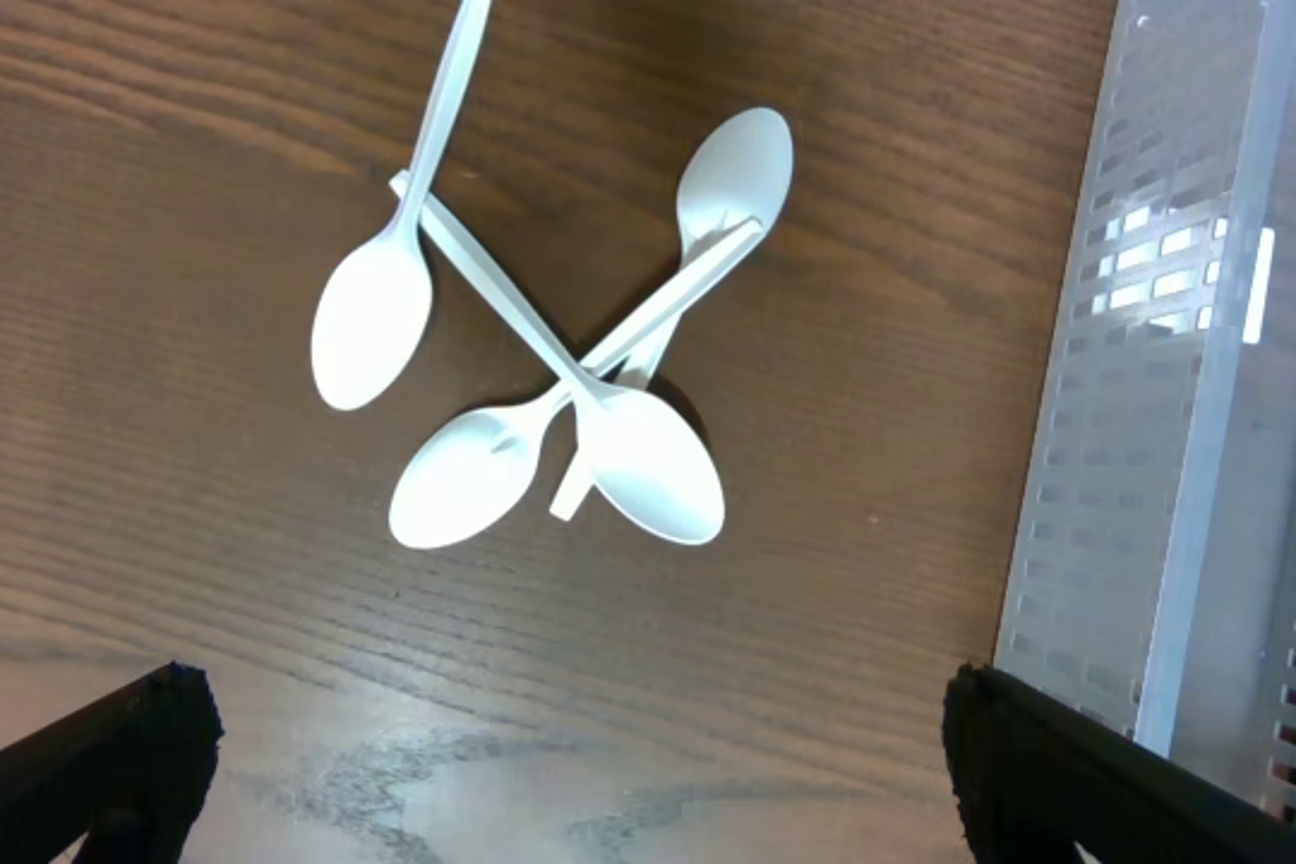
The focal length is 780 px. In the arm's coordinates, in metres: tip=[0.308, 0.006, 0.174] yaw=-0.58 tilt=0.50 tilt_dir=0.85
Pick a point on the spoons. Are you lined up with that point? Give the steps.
Spoons: pixel (649, 466)
Going straight down, the gripper lands at: (528, 548)
Offset right in the image: about 0.041 m
Offset up in the image: about 0.029 m
Image right, in the arm's axes = (cos(yaw), sin(yaw)) = (cos(-0.58), sin(-0.58)) = (0.836, -0.548)
Image up, in the arm's axes = (-sin(yaw), cos(yaw)) = (0.548, 0.836)
Move = offset right * image right + offset up * image up = 0.041 * (0.836, -0.548) + 0.029 * (0.548, 0.836) = (0.050, 0.002) m
Target = tip + move = (0.308, 0.006) + (0.050, 0.002) = (0.358, 0.008) m
Distance to move = sqrt(0.050^2 + 0.002^2) = 0.050 m
Lined up (within 0.02 m)? 0.050 >= 0.02, so no
